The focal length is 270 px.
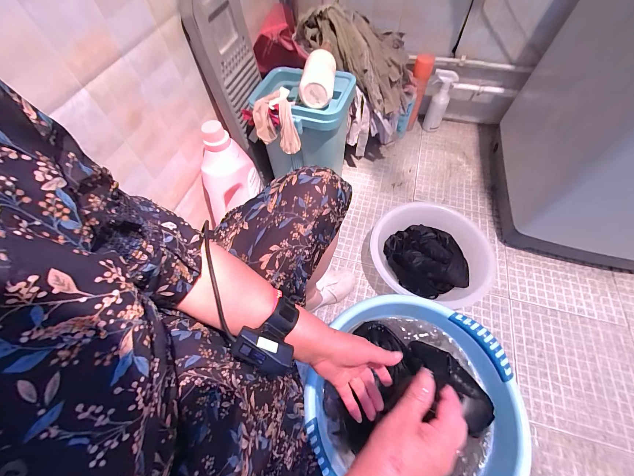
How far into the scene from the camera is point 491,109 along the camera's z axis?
3.445 ft

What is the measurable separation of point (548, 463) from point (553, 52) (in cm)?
106.7

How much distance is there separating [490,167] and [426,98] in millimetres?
371

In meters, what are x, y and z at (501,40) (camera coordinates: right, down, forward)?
(0.610, -0.652, 0.889)

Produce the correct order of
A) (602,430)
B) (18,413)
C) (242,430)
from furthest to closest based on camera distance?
(602,430)
(242,430)
(18,413)

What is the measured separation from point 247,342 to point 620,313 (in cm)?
100.5

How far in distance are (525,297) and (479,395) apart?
1.261 ft

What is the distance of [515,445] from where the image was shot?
1.567 feet

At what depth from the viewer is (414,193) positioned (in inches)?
38.36

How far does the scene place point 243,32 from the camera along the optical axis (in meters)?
0.674

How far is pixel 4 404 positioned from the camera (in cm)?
13.3

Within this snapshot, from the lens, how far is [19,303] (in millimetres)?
136

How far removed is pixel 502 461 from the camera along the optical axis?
1.565ft

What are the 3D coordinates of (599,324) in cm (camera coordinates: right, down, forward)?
(75.8, 23.2, 72.2)

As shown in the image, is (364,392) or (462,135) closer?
(364,392)

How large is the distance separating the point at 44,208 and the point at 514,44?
1250 millimetres

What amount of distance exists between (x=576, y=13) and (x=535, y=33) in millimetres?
121

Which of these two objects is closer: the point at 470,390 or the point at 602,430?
the point at 470,390

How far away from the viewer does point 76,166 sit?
20.3 cm

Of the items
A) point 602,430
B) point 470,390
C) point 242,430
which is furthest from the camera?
point 602,430

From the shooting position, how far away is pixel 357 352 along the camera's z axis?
0.374 meters

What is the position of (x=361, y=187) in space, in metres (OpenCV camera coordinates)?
(0.166, -0.187, 0.994)

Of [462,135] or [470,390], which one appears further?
[462,135]
